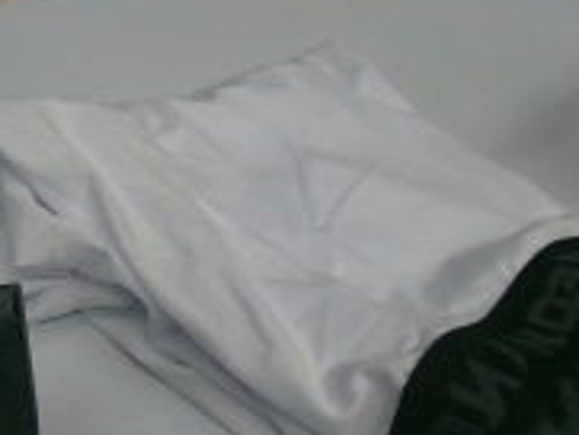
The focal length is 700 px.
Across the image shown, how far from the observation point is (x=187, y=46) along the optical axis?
371mm

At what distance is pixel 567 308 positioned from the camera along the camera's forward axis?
0.228 metres

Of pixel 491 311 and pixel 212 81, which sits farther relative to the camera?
pixel 212 81

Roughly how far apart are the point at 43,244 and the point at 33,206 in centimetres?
1.3

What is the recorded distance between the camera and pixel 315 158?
313 mm

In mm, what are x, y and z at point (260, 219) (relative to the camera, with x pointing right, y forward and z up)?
(-11, 275, -1)

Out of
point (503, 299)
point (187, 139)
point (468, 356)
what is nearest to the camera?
point (468, 356)

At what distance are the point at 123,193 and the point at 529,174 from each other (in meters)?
0.208

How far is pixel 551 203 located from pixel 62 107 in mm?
221

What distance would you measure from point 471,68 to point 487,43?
0.042m

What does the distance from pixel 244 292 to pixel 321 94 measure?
0.523 ft

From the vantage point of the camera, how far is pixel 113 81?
13.12 inches

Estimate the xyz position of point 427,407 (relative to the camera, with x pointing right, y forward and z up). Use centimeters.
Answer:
(3.8, 18.6, -5.2)

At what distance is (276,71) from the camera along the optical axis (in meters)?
0.352

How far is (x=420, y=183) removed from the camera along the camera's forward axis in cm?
31.8

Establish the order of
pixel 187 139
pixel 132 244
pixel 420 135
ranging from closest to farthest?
pixel 132 244 < pixel 187 139 < pixel 420 135

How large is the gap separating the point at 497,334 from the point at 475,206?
4.34 inches

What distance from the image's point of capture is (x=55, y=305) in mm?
227

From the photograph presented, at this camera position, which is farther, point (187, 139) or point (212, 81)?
point (212, 81)

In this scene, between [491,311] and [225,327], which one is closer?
[225,327]

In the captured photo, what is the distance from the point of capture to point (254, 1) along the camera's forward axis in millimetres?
422

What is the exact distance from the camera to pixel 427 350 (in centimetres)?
20.0

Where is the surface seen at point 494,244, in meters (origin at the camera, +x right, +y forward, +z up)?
(0.088, 0.296, -0.012)
